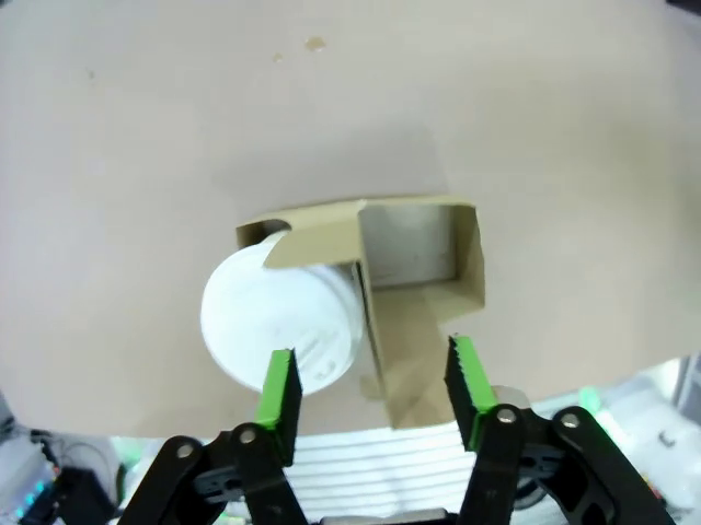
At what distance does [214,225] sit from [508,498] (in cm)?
34.9

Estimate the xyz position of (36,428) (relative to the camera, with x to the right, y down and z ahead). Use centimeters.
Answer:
(-48.1, 24.5, 43.6)

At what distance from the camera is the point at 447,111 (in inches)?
13.35

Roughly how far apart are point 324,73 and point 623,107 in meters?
0.317

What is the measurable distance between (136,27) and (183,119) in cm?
12.5

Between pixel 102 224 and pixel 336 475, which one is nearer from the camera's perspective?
pixel 102 224

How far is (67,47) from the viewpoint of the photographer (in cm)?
31.6

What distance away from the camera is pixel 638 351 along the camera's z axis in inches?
15.80

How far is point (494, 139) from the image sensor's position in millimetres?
345

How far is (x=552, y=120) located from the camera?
1.110ft

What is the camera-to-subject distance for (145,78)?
330 mm

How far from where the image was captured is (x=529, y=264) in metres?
0.374

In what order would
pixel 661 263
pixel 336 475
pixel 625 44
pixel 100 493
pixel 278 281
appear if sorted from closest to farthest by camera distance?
pixel 278 281
pixel 625 44
pixel 661 263
pixel 336 475
pixel 100 493

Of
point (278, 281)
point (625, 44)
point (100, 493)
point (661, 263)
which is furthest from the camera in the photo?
point (100, 493)

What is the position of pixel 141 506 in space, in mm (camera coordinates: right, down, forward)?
(-49, 57, 73)

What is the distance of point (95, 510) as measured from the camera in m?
1.479

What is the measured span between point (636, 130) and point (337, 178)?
1.090 feet

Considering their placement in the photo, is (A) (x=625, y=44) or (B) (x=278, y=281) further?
(A) (x=625, y=44)

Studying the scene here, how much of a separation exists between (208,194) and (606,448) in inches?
14.29

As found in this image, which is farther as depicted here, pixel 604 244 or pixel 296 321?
pixel 604 244

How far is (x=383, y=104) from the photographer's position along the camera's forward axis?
0.339 m

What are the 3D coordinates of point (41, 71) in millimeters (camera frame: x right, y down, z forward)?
(-362, -231, 320)

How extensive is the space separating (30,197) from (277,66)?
32.9cm
